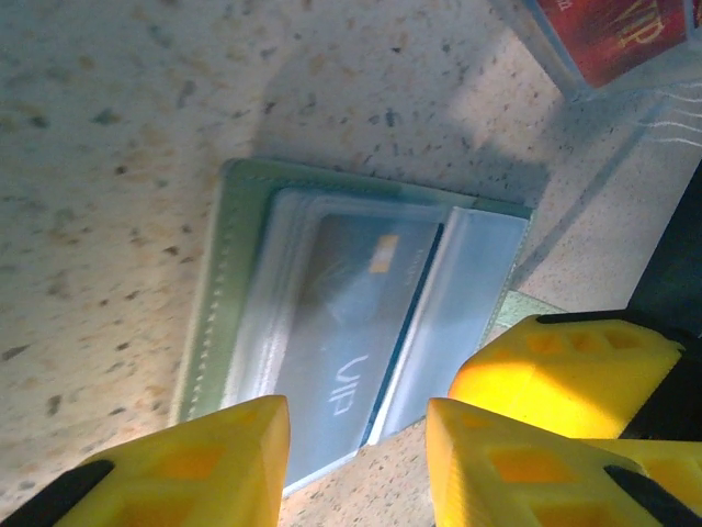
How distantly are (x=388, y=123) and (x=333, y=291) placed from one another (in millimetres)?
46

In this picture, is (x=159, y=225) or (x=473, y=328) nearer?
(x=159, y=225)

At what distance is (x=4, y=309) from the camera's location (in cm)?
6.7

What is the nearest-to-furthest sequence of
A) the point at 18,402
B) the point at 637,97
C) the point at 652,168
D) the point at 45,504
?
the point at 45,504 < the point at 18,402 < the point at 637,97 < the point at 652,168

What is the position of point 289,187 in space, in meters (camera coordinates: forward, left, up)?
(0.092, 0.013, 0.016)

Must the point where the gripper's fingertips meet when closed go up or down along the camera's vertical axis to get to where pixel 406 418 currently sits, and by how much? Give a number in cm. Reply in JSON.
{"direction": "down", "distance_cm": 3.1}

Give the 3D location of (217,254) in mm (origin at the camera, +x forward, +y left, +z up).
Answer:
(91, 28, 2)

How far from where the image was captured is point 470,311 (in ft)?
0.591

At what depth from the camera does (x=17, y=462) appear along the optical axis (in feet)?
0.258

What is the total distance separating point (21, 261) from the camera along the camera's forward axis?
66 millimetres

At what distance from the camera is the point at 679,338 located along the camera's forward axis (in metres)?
0.128

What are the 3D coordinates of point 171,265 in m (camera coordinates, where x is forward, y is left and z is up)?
(0.084, 0.036, 0.000)

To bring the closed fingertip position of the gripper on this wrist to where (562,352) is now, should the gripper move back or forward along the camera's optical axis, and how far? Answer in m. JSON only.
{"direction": "forward", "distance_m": 0.034}

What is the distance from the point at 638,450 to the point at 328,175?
0.094 metres

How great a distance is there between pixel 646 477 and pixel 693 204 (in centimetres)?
68.5

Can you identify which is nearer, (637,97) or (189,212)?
(189,212)

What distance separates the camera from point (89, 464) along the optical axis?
0.063 meters

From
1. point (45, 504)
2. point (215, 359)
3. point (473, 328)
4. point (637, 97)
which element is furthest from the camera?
point (637, 97)

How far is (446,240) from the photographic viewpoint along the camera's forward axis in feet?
0.461

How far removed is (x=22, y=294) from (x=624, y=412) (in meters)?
0.153

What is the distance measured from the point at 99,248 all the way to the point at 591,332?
5.30 inches

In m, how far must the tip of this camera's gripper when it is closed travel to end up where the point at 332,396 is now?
0.034

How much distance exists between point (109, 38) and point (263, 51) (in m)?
0.027

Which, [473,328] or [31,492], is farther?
[473,328]

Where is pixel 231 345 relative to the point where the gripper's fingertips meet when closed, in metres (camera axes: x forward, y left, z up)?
(0.006, 0.029, 0.015)

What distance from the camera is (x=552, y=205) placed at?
21.9 centimetres

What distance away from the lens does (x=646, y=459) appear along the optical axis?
0.092 meters
